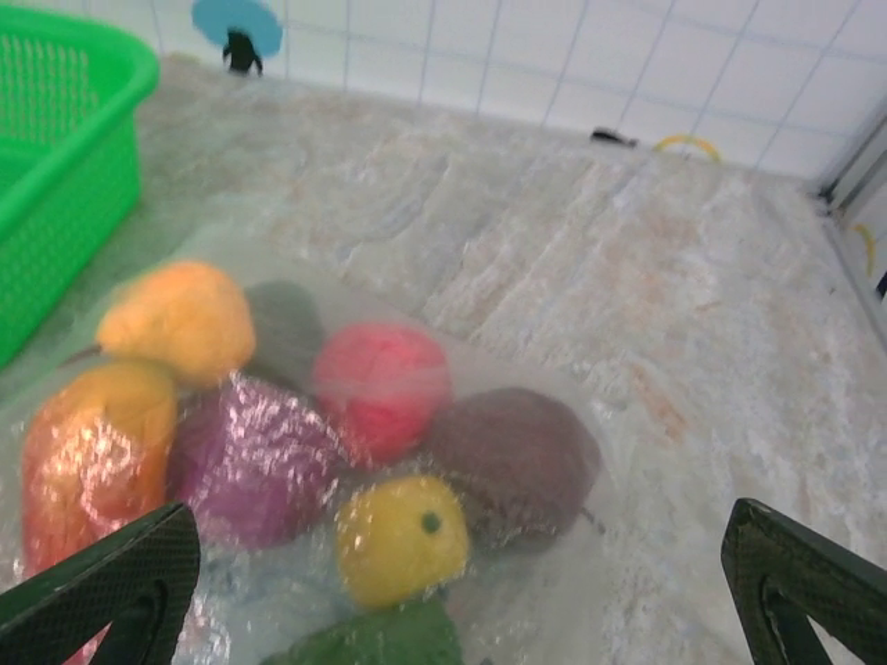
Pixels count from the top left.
Teleop here, how wide is the small rounded toy food at (x=402, y=534) so I can set the jaws?
a. 7 inches
b. 2 inches
c. 4 inches
d. 12 inches
b.
